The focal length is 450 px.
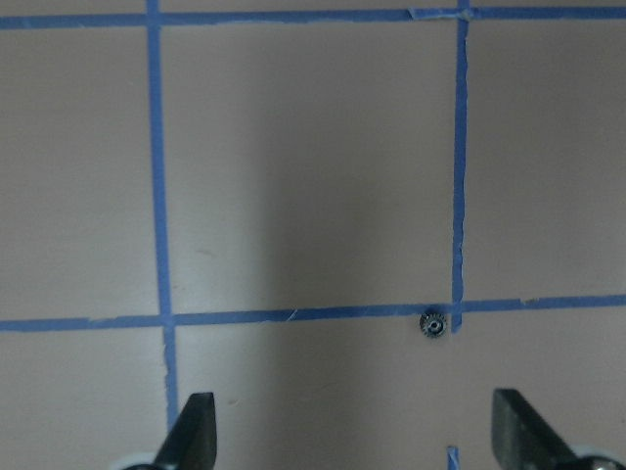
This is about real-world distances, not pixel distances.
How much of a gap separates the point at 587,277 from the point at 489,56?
0.671ft

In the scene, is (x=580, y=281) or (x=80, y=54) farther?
(x=580, y=281)

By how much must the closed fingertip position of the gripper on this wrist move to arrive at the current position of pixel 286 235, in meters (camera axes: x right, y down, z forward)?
(-0.037, -0.059, 0.215)

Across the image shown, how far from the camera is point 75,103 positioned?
0.358m

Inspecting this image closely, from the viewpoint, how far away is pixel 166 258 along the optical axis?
373 mm

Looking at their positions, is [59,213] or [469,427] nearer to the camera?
[59,213]

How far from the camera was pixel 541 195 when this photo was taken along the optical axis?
38.0cm

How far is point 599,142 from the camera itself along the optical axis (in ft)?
1.238

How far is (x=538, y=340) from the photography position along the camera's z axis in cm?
39.3

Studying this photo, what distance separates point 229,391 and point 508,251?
0.869ft

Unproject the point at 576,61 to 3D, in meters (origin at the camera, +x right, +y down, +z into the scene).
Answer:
(0.214, -0.144, 0.370)

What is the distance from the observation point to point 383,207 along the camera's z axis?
37.6cm

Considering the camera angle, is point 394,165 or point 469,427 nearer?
point 394,165

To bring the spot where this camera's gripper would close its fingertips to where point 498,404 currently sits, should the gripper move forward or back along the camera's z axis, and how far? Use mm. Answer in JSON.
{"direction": "back", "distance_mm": 20}

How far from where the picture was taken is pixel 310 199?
37.3 cm

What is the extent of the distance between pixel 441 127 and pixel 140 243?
0.865 feet

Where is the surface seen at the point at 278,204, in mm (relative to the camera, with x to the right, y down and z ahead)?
(-31, -27, 372)

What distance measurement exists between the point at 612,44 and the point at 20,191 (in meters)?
0.496

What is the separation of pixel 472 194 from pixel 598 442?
9.97 inches

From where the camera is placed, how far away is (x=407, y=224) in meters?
0.378

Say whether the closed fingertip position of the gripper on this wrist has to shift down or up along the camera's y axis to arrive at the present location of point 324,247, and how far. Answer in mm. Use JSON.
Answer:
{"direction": "up", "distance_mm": 49}

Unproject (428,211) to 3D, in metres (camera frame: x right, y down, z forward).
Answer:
(0.094, -0.021, 0.377)

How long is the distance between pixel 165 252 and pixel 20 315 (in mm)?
132

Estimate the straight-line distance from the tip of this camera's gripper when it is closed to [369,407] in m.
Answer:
0.252

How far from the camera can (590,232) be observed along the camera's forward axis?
385mm
